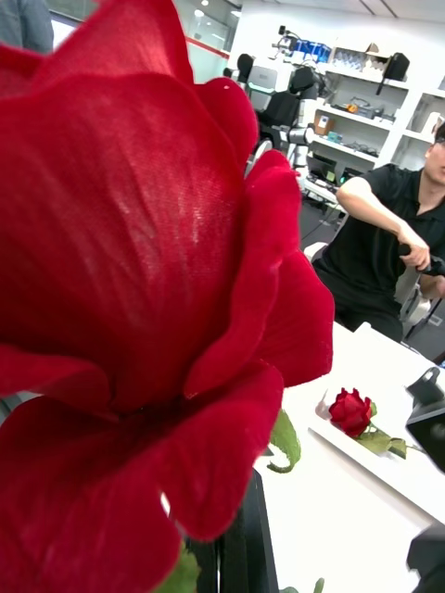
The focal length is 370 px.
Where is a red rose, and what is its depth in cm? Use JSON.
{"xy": [351, 414], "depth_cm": 61.3}
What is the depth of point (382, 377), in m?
0.789
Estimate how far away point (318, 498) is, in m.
0.522
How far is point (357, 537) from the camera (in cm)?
48.6
